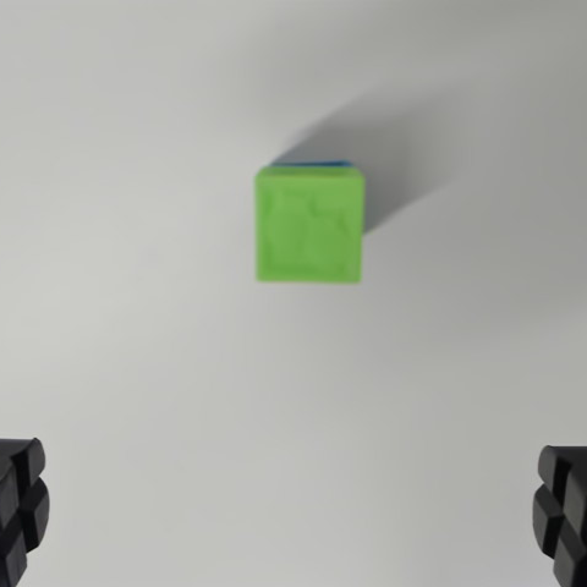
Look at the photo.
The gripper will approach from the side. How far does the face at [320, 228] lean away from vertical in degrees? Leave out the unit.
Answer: 89
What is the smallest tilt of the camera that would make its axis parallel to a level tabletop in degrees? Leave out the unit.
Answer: 74
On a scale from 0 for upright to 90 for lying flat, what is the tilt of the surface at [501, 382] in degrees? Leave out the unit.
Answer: 90
